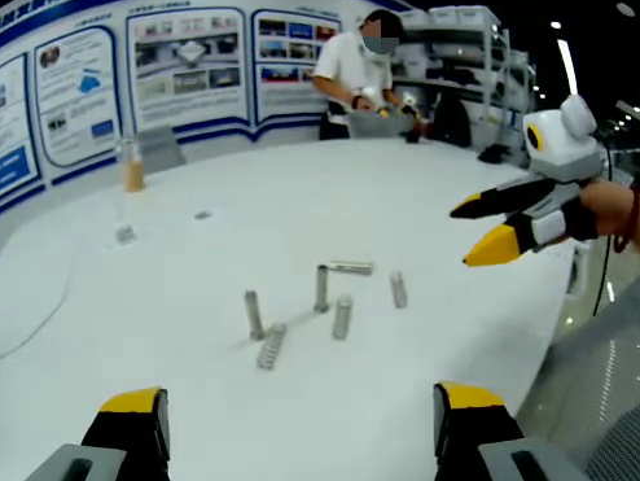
What's the distance to the surface at x=388, y=205 from the camera position?
a) 0.60 meters b) 1.12 meters c) 0.32 meters d) 2.07 meters
a
What's the camera's distance to the surface at x=100, y=101?
a) 1.33 meters b) 0.67 meters
a
How far into the scene is the surface at x=95, y=375, counting from the camera?
a) 0.10 meters b) 0.20 meters c) 0.39 meters
b
